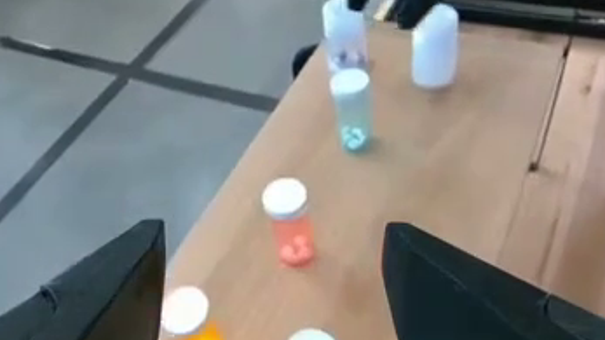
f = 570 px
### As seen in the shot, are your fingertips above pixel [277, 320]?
yes

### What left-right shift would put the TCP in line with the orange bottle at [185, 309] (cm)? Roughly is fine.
left by 4 centimeters

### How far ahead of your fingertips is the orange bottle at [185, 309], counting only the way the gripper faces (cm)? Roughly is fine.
15 centimeters

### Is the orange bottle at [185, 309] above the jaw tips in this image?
no

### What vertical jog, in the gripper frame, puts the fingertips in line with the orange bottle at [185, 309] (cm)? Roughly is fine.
down by 12 centimeters

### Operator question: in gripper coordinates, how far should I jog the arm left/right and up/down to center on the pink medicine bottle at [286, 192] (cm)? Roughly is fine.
right by 2 centimeters, down by 8 centimeters

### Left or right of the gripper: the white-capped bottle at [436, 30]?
right

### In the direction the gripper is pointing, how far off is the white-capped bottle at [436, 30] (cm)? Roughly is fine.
33 centimeters

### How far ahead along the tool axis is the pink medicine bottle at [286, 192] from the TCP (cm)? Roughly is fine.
21 centimeters

